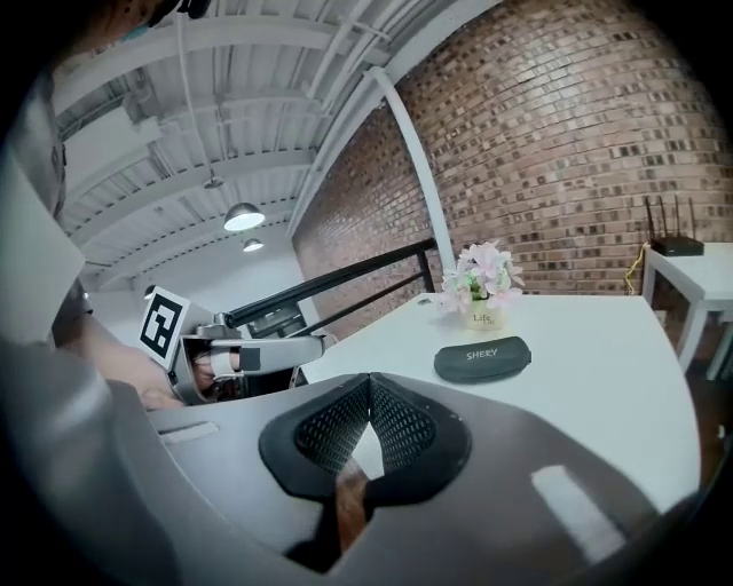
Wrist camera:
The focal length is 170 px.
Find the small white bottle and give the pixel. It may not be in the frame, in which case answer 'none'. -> none
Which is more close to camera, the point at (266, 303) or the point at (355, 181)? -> The point at (266, 303).
